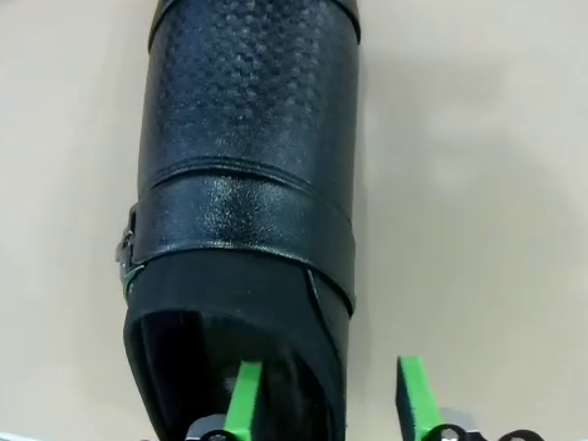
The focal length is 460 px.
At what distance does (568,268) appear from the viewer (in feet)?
0.635

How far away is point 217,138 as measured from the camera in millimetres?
130

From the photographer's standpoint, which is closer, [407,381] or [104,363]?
[407,381]

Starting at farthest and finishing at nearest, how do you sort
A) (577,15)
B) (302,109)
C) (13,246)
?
1. (13,246)
2. (577,15)
3. (302,109)

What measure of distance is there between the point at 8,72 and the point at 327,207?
19.7cm

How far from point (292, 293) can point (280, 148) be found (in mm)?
45

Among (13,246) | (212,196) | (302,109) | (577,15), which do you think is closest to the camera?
(212,196)

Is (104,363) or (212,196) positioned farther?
(104,363)

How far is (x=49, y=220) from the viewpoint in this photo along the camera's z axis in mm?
221

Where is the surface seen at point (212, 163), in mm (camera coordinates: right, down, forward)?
(-22, -15, 122)

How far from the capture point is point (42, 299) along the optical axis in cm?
23.3

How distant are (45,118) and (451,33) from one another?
0.199 meters

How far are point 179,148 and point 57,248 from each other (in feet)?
0.451

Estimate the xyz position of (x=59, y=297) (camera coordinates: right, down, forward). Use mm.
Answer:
(-132, 40, 231)

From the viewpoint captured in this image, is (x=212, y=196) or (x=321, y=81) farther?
(x=321, y=81)

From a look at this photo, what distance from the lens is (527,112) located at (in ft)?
0.593

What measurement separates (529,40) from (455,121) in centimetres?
5.2

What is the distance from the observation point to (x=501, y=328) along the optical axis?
0.672 ft

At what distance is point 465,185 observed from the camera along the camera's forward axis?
0.192 metres

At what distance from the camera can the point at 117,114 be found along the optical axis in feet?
0.668

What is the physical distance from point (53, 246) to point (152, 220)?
0.464ft

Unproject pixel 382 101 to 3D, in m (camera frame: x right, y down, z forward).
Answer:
(0.037, -0.052, 0.189)

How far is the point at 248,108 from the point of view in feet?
0.437
